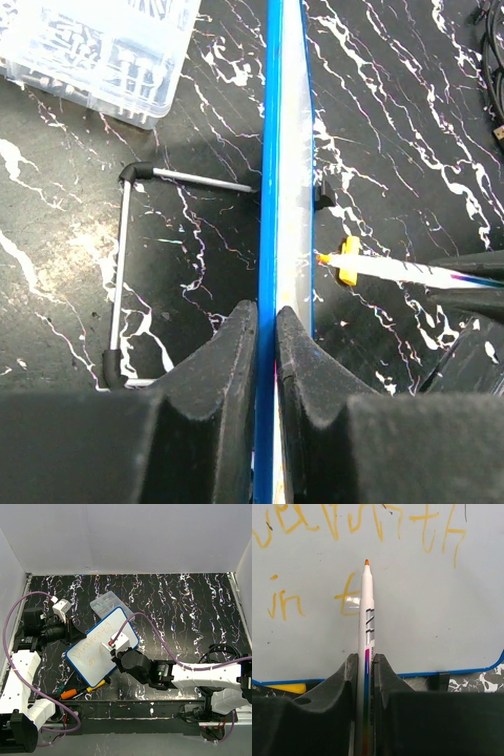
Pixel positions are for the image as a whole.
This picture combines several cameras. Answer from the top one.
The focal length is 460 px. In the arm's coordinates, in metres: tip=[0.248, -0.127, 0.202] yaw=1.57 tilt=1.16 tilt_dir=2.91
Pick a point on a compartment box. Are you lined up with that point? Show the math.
Compartment box: at (45, 43)
Going straight down, the gripper lands at: (145, 336)
Gap right in the image ~ -0.082 m
Gap up in the image ~ 0.191 m
Image right, in the arm's axes = (cos(yaw), sin(yaw)) = (cos(1.57), sin(1.57)) = (0.001, 1.000)
Image up, in the arm's axes = (-sin(yaw), cos(yaw)) = (-1.000, 0.001)
Move = gap right * image right + gap up * image up = -0.082 * (0.001, 1.000) + 0.191 * (-1.000, 0.001) = (-0.191, -0.082) m
Target = tip + move = (0.248, -0.127) + (-0.191, -0.082) = (0.057, -0.209) m
Distance to move = sqrt((-0.191)**2 + (-0.082)**2) = 0.208 m
Lined up (within 0.02 m)? 0.208 >= 0.02, so no
